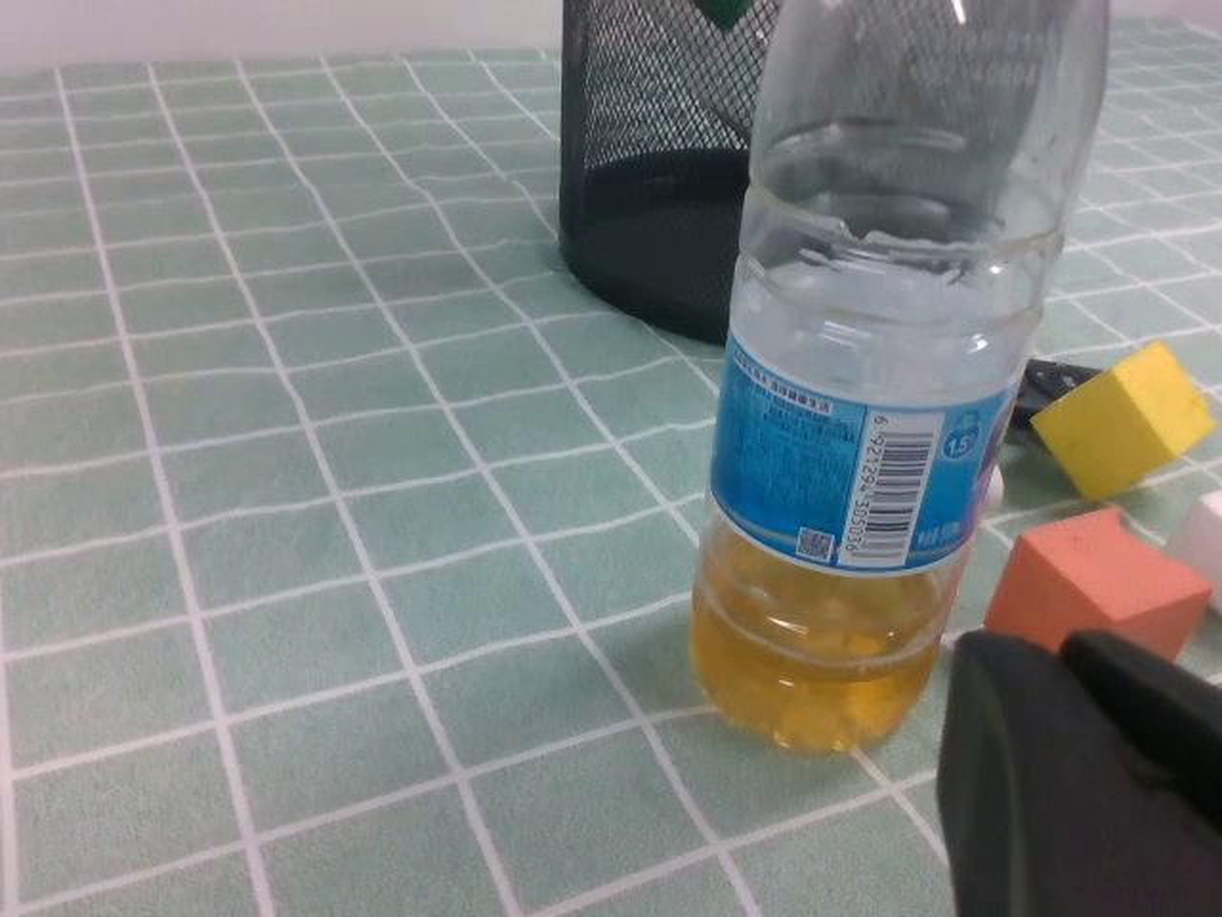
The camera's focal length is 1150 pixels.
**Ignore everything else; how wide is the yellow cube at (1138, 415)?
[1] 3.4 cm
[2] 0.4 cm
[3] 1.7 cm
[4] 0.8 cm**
1

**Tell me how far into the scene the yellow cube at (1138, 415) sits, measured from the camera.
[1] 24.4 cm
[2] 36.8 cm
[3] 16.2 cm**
2

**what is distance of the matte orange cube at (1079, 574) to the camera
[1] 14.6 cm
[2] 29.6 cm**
2

